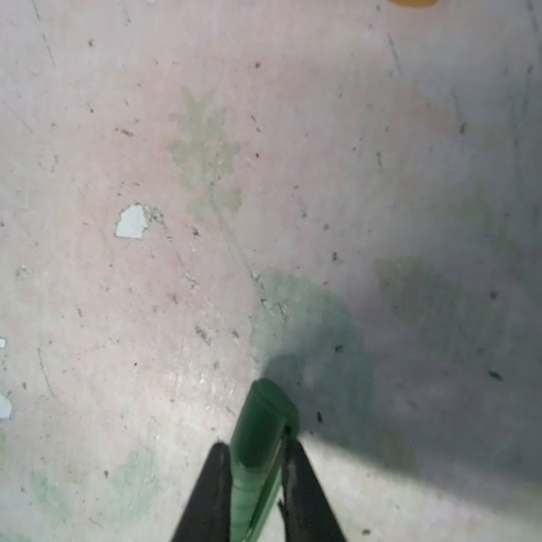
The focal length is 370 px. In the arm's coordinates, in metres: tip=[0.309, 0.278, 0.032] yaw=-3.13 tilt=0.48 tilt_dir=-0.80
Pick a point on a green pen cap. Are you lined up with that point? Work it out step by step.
Green pen cap: pixel (262, 424)
Spot straight below the gripper: (254, 448)
Gap right in the picture ≈ 0.001 m
Gap up in the picture ≈ 0.005 m
Picture right, in the arm's axes = (cos(yaw), sin(yaw)) = (cos(-3.13), sin(-3.13)) = (-1.000, -0.012)
Picture up, in the arm's axes = (-sin(yaw), cos(yaw)) = (0.012, -1.000)
Move = gap right × picture right + gap up × picture up = 0.001 × (-1.000, -0.012) + 0.005 × (0.012, -1.000) = (-0.001, -0.005) m
Goal = tip + move = (0.309, 0.278) + (-0.001, -0.005) = (0.308, 0.273) m
Distance to move = √((-0.001)² + (-0.005)²) = 0.005 m
Lined up (within 0.02 m)? 0.005 < 0.02, so yes
